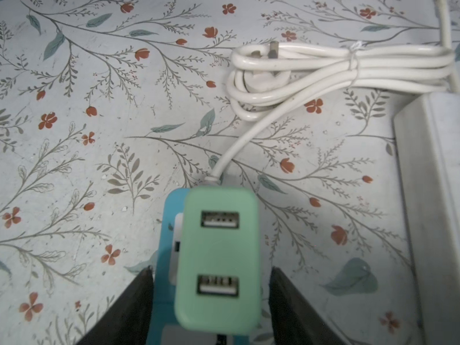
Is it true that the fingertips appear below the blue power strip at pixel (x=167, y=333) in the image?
No.
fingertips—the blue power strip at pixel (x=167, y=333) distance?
The fingertips are 3.0 cm from the blue power strip at pixel (x=167, y=333).
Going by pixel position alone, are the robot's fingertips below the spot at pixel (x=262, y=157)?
Yes.
